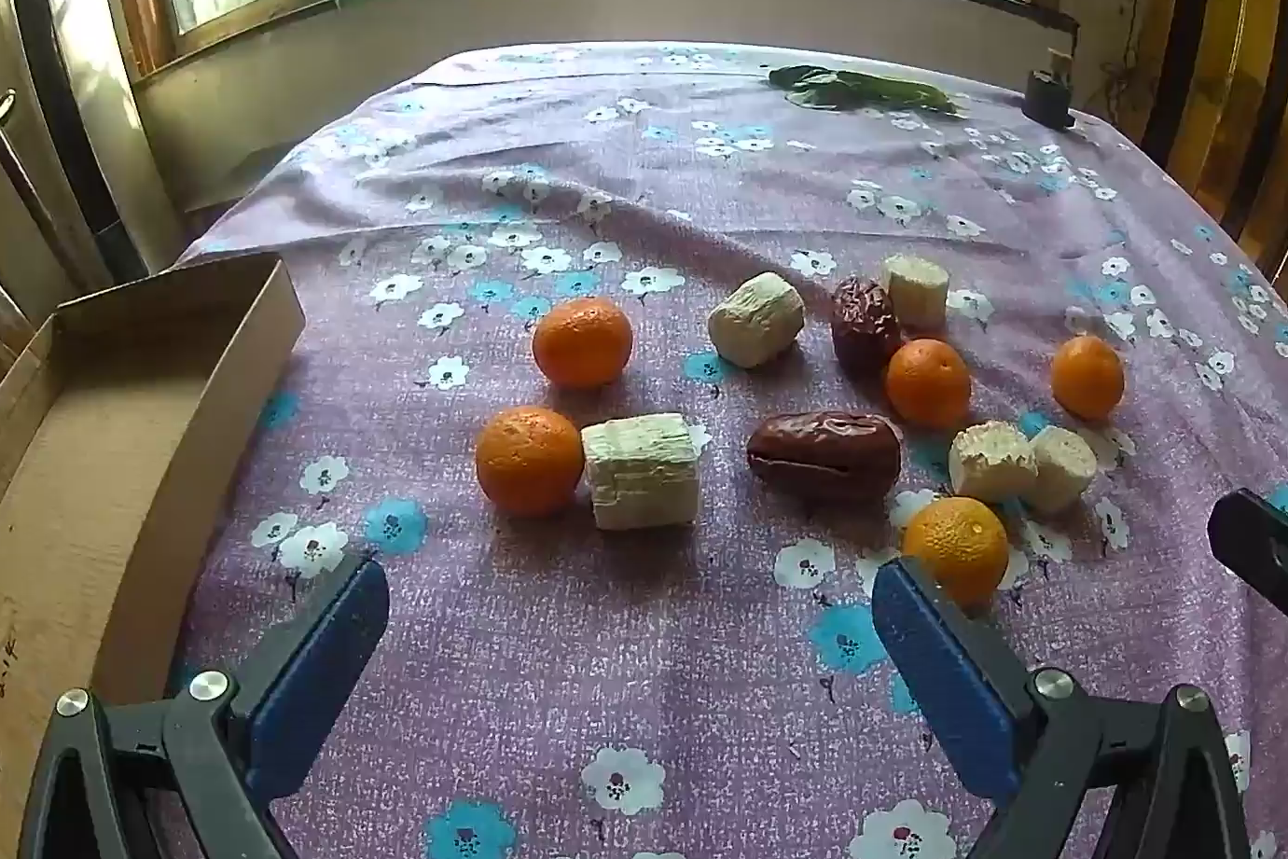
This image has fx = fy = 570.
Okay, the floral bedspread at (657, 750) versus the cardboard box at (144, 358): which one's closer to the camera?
The floral bedspread.
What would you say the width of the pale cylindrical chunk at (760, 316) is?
40mm.
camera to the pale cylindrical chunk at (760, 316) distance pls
209mm.
